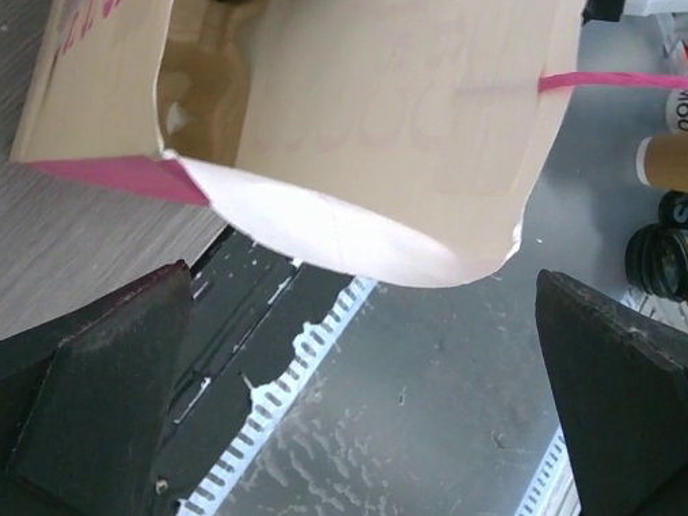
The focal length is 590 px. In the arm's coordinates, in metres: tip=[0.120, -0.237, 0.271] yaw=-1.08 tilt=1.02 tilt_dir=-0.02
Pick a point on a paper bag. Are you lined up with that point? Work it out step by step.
Paper bag: at (330, 110)
Going straight down, the gripper lands at: (359, 275)
Error right in the picture ~ 0.072 m (measured parallel to the ground, though from here the point appears left of the landing spot)
Error up in the picture ~ 0.059 m
Picture right, in the arm's axes = (cos(yaw), sin(yaw)) = (cos(-1.08), sin(-1.08)) = (0.471, -0.882)
Picture up, in the arm's axes = (-sin(yaw), cos(yaw)) = (0.882, 0.471)
Move = error right * picture right + error up * picture up = 0.072 * (0.471, -0.882) + 0.059 * (0.882, 0.471) = (0.086, -0.036) m
New position = tip + move = (0.120, -0.237) + (0.086, -0.036) = (0.206, -0.273) m
Distance to move = sqrt(0.086**2 + (-0.036)**2) = 0.093 m
Lined up (within 0.02 m)? 0.093 >= 0.02, so no
